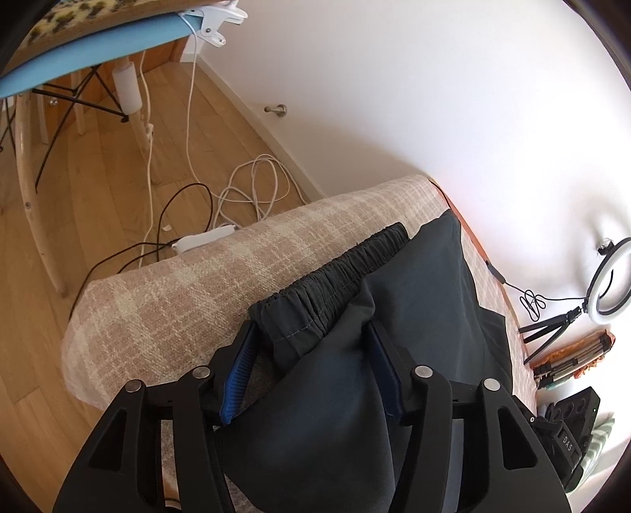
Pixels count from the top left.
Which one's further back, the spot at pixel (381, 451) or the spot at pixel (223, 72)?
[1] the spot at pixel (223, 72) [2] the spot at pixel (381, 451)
[1] the spot at pixel (223, 72)
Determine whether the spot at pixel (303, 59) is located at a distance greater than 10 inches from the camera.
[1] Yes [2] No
[1] Yes
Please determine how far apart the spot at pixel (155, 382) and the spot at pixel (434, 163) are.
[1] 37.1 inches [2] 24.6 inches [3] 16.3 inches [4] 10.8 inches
[2] 24.6 inches
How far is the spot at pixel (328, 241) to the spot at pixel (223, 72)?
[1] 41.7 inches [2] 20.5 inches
[1] 41.7 inches
